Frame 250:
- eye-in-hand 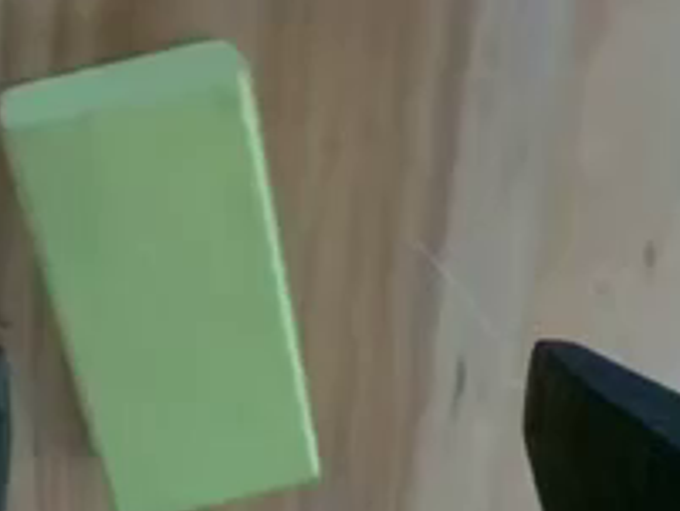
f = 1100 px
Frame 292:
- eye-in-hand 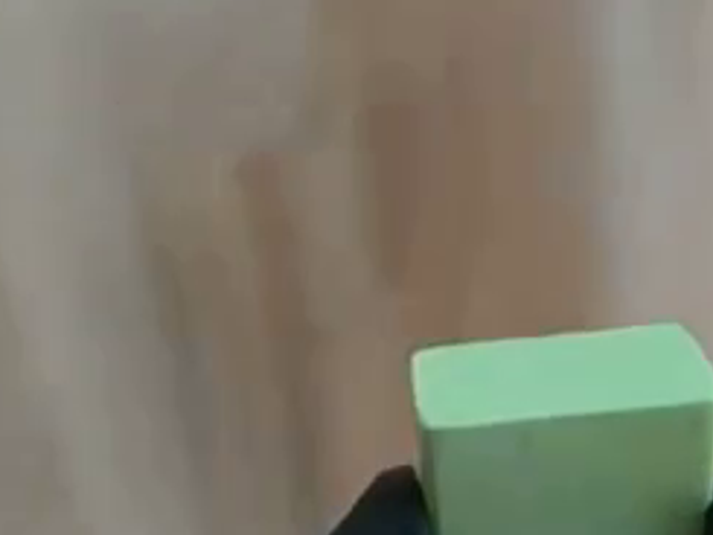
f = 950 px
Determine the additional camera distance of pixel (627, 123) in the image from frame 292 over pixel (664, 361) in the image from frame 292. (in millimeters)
40

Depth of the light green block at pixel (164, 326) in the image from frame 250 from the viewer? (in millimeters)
136

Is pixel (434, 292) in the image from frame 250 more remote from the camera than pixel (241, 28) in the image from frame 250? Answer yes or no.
Yes

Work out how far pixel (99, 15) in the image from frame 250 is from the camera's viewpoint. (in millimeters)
134

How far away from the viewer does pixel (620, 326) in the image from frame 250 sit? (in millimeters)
178

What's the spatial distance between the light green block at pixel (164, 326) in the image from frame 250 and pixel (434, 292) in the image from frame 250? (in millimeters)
46

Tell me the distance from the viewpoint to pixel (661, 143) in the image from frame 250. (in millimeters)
164

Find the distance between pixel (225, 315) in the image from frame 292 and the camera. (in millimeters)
133

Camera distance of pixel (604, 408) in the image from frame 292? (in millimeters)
85

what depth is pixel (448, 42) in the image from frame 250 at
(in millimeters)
148

